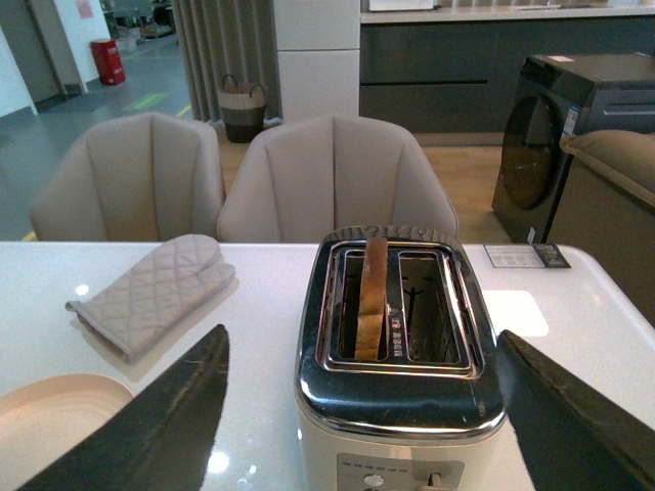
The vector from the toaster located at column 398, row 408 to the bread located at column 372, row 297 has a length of 0.08m.
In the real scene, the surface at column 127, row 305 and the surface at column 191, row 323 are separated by 0.09m, point to point.
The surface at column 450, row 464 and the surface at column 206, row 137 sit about 0.84m from each other.
